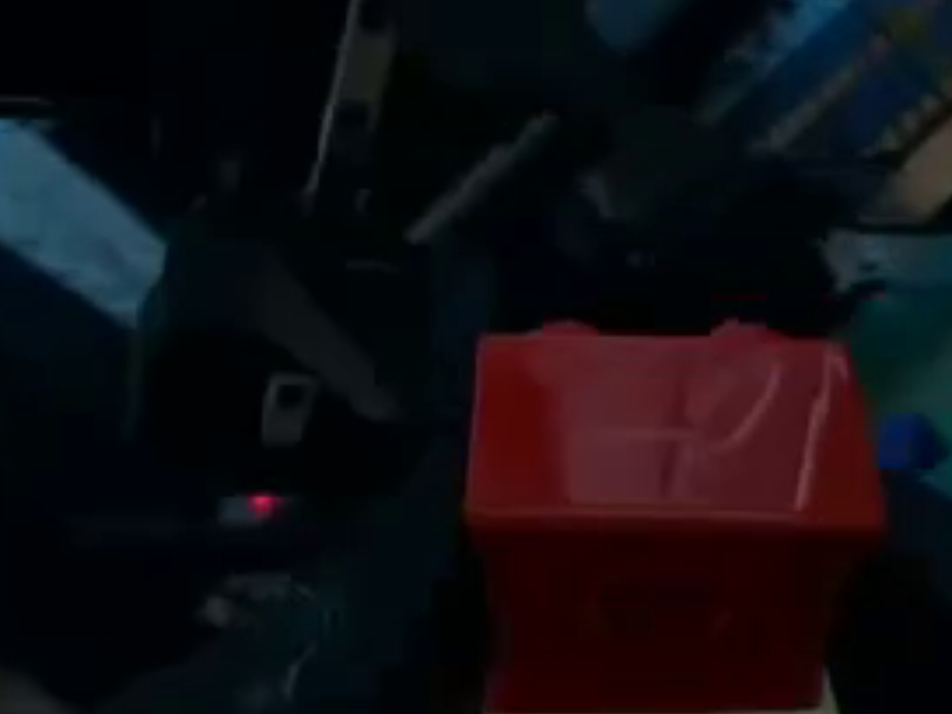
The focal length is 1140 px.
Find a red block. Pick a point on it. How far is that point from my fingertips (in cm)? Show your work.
Where the fingertips would meet: at (661, 486), depth ≈ 10.9 cm
Red block: at (673, 509), depth ≈ 8.3 cm
Ahead = object depth - fingertip depth = 8.3 - 10.9 = -2.6 cm
Right of the fingertips ≈ -0.2 cm
Down from the fingertips ≈ -0.3 cm
Distance = √(ahead² + right² + down²) = √((-2.6)² + (-0.2)² + (-0.3)²) = 2.6 cm
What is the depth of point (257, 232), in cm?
20.2
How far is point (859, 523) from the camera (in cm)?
8.6
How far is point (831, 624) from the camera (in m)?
0.091
